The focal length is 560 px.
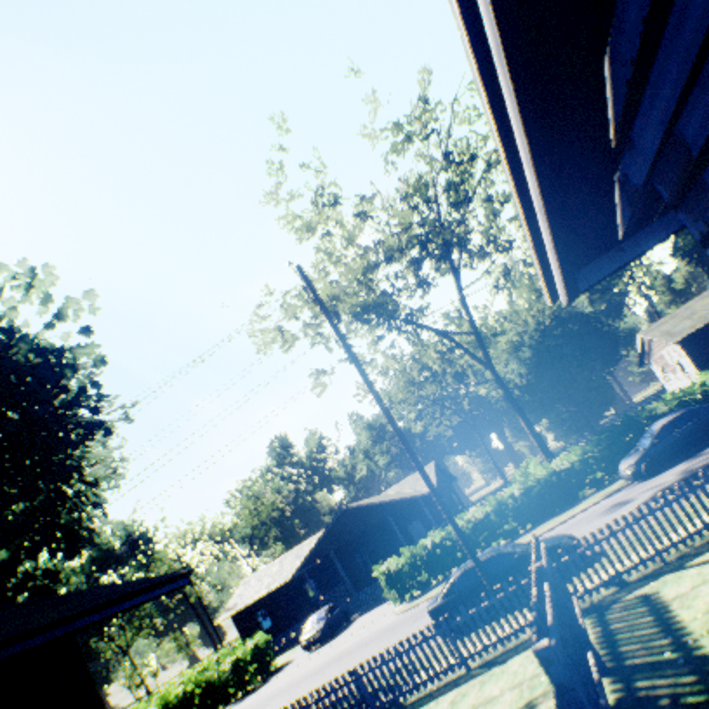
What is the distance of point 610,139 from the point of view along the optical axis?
3178 millimetres

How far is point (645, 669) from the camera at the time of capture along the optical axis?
7424 millimetres

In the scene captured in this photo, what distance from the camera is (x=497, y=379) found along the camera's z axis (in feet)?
103

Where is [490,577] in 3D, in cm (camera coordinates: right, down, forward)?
(391, 637, 1500)

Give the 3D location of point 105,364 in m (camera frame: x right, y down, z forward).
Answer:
(-7.25, 0.38, 17.12)

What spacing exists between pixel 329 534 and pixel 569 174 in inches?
1510

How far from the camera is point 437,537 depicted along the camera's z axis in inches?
1118

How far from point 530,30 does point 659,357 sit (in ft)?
157

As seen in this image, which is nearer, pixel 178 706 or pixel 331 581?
pixel 178 706

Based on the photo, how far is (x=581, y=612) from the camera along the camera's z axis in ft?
33.5

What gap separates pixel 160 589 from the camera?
608cm

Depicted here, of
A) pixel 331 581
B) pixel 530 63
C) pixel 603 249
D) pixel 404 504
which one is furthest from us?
pixel 331 581

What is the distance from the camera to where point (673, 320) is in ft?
135

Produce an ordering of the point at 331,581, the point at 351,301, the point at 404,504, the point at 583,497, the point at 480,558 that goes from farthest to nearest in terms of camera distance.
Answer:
1. the point at 331,581
2. the point at 404,504
3. the point at 351,301
4. the point at 583,497
5. the point at 480,558

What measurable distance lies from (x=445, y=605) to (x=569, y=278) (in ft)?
45.5

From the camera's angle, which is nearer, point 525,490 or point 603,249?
point 603,249

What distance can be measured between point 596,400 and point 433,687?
58.4 meters

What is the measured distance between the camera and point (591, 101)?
293 cm

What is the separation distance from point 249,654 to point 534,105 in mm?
36542

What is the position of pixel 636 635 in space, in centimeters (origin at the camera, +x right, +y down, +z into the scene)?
(481, 477, 866)

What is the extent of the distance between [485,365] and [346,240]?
34.5 feet

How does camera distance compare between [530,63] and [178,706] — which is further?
[178,706]

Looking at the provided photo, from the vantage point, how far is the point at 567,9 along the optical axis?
251cm
